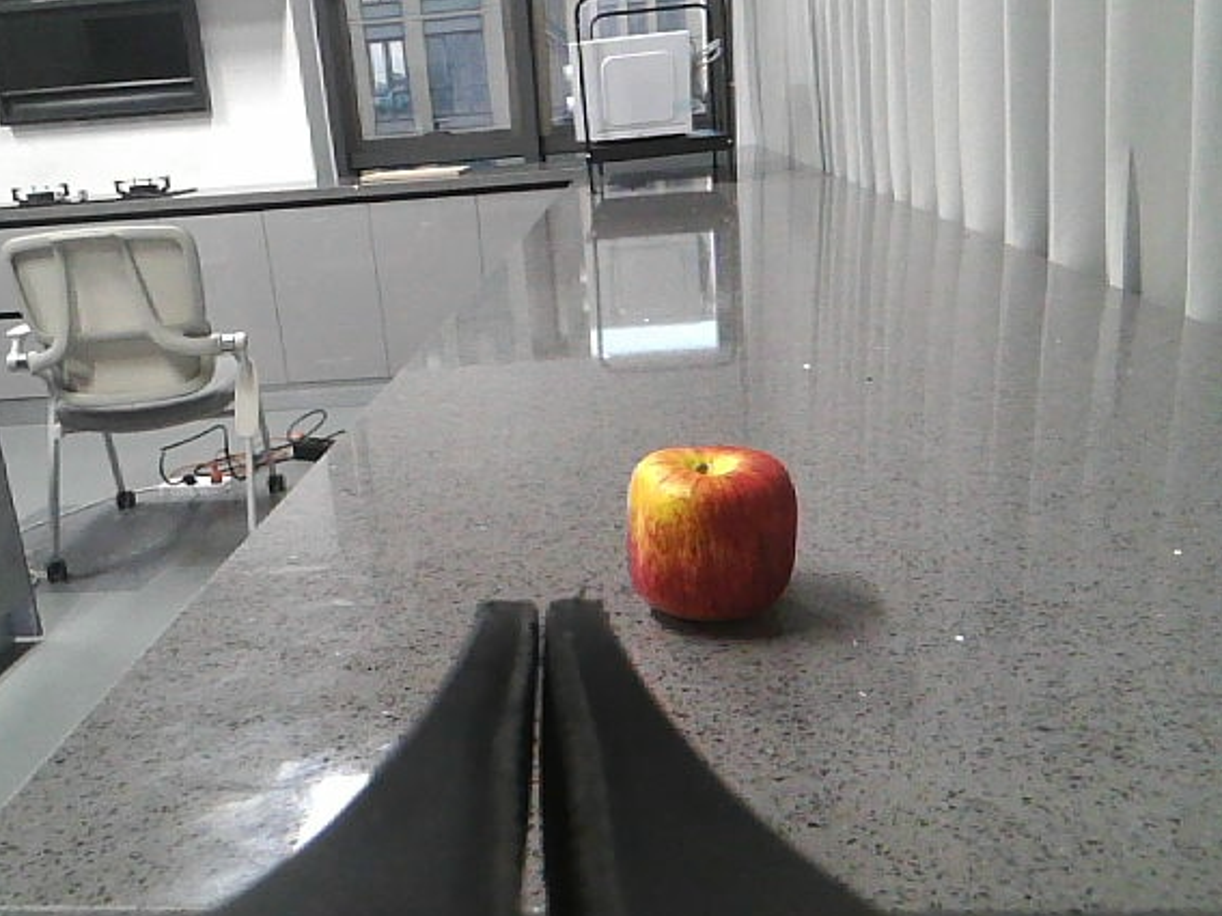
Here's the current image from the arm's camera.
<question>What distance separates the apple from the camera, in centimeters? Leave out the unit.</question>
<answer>40</answer>
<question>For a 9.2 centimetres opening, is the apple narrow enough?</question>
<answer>yes</answer>
